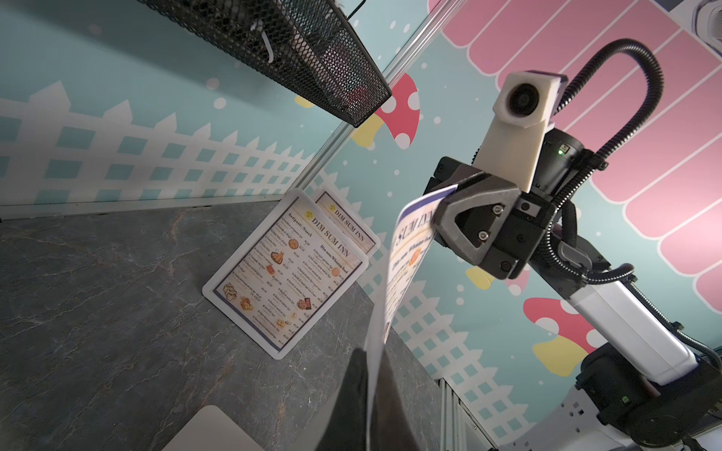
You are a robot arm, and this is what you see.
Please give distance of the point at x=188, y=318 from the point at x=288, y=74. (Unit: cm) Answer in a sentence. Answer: I'd say 34.2 centimetres.
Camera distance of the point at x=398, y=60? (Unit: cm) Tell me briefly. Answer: Estimated at 70.8 centimetres.
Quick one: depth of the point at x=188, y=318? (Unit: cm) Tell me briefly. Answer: Depth: 36.4 centimetres.
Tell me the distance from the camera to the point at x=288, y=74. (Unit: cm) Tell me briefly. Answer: Somewhere near 25.3 centimetres.
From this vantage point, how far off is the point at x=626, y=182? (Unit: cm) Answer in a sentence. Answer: Its depth is about 58.9 centimetres.
